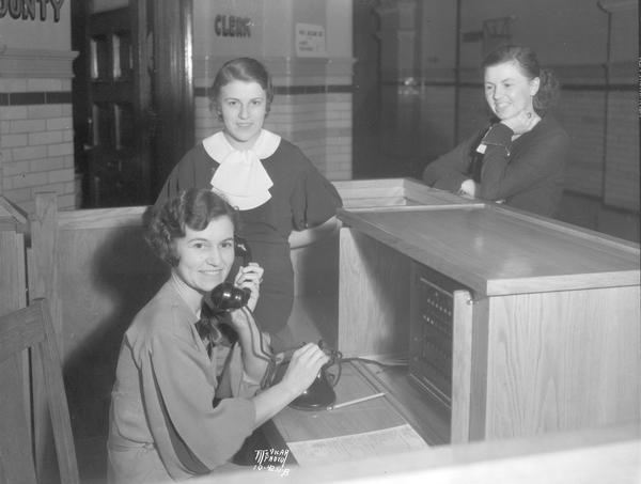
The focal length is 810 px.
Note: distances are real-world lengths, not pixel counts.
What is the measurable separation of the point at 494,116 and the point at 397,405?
3.52 feet

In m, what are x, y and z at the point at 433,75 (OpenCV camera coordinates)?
(1.29, -1.91, 9.34)

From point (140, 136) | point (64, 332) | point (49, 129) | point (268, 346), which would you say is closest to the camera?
point (268, 346)

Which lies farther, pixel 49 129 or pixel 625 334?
pixel 49 129

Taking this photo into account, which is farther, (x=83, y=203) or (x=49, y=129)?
(x=83, y=203)

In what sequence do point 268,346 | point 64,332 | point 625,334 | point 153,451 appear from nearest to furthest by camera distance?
point 625,334 → point 153,451 → point 268,346 → point 64,332

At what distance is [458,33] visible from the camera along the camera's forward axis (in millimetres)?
8859

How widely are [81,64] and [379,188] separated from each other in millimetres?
2851

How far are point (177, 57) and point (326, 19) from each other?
1217 millimetres

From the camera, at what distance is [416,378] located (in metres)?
1.46

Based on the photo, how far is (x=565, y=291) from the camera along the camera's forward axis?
0.97m

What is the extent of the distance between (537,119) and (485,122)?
236mm

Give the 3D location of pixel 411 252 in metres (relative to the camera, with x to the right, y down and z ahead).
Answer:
(0.13, 0.02, 1.18)

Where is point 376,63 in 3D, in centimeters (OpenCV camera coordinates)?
(71, -227, 1034)

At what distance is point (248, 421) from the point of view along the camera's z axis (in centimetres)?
118

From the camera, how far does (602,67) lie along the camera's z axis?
5.94 metres

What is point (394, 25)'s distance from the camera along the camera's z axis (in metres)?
10.1

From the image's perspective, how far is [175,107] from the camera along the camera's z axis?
399 centimetres

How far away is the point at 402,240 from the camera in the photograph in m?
1.22

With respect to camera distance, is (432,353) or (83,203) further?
(83,203)

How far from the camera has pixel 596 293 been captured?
3.22 ft

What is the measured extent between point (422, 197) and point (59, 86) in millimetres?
1857

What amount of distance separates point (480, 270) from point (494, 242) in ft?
0.81
